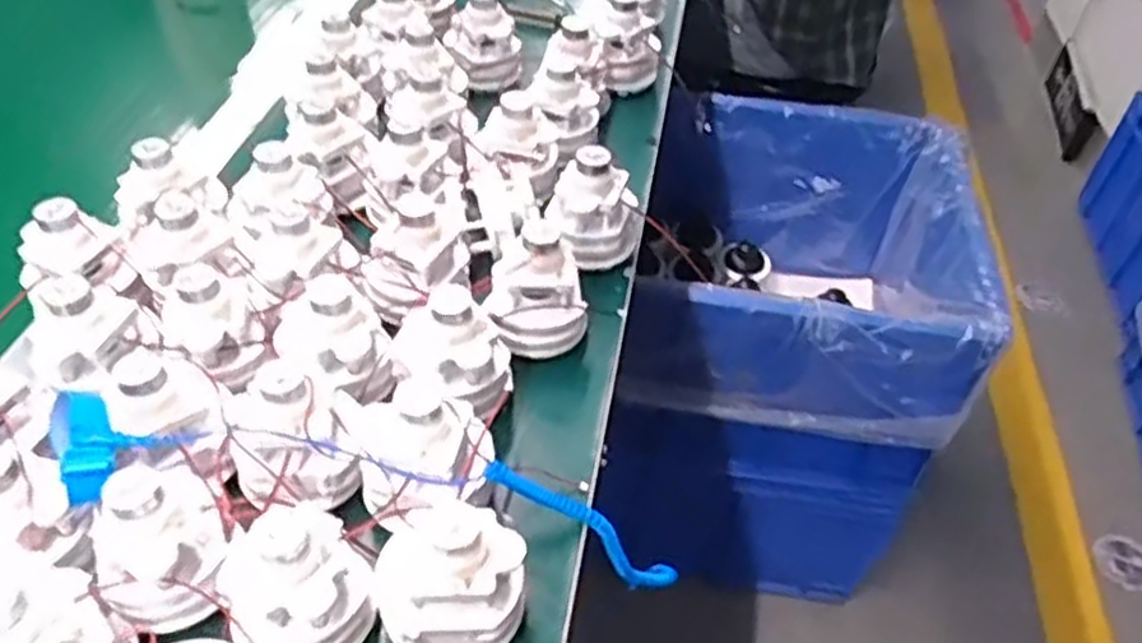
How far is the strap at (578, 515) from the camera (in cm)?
51.9
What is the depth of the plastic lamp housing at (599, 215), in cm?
62.4
